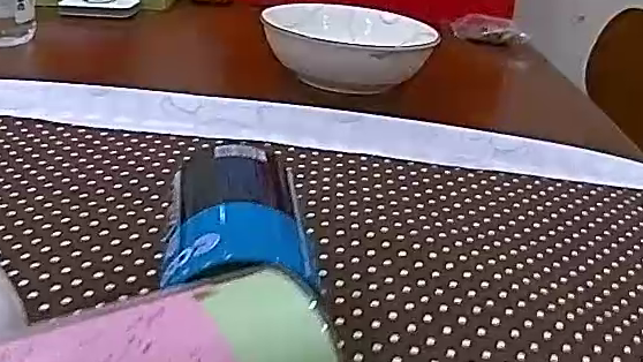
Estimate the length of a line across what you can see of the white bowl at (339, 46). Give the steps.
Real size ≈ 14.6 cm
Edges: (267, 42), (428, 55)
Size in the image = √((428 − 267)² + (55 − 42)²) = 162 px
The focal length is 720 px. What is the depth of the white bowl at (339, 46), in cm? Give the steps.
Distance from the camera = focal length × real size / size in the image = 720 × 14.6 / 162 = 64.9 cm
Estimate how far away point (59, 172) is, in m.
0.451
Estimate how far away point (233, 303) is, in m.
0.228
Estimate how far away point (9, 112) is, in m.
0.530
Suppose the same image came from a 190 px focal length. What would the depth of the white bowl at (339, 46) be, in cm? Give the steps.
Distance from the camera = focal length × real size / size in the image = 190 × 14.6 / 162 = 17.1 cm
